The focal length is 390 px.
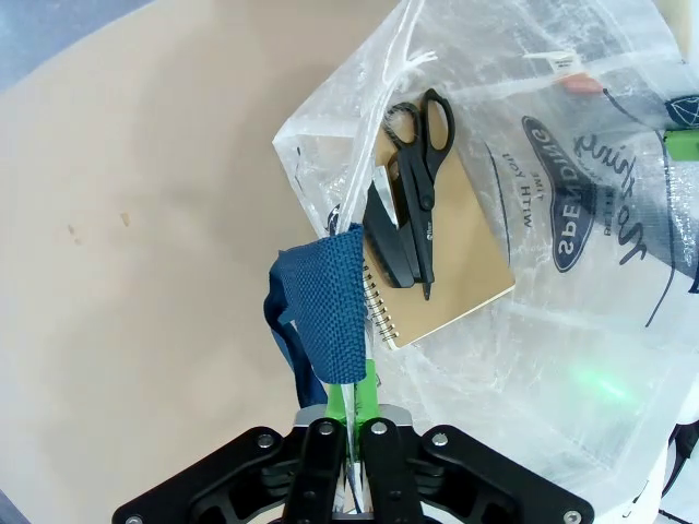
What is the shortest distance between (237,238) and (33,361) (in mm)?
257

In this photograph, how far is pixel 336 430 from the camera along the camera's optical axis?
0.105 m

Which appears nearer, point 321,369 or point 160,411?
point 321,369

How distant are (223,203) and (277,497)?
0.293m

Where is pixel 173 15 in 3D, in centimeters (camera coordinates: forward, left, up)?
(29.0, 17.7, 25.7)

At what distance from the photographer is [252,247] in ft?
1.164

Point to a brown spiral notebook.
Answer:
(448, 252)

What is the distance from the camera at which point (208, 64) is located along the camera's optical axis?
1.021 ft

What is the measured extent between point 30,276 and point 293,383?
292mm

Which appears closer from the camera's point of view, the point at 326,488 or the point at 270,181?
the point at 326,488

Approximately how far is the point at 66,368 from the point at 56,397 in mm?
39

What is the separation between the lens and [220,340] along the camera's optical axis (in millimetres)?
359

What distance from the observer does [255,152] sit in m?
0.340

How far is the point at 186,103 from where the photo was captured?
1.026 feet

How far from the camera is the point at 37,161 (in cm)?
27.5

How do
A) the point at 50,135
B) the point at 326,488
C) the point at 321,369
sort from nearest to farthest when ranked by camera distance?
the point at 326,488 → the point at 321,369 → the point at 50,135

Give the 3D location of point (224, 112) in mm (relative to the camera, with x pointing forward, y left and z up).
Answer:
(325, 122, 155)

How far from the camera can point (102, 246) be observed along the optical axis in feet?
1.021
